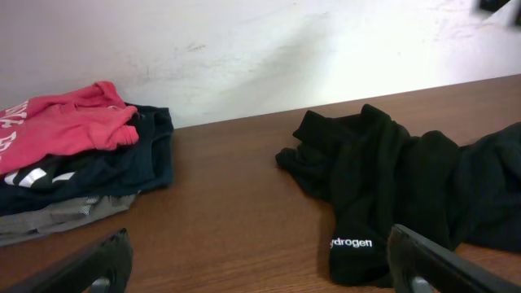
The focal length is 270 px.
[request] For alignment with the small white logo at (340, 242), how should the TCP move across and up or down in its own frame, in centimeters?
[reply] right: 9cm, down: 15cm
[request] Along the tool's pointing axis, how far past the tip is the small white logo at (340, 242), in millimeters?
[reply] about 140mm
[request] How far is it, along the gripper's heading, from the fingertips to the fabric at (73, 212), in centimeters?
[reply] about 20cm
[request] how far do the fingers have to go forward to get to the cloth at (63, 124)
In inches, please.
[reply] about 11in
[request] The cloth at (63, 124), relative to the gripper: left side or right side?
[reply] left
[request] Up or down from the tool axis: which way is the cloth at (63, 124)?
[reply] down
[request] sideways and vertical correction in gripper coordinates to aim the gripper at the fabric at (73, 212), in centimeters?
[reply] left: 25cm, down: 16cm
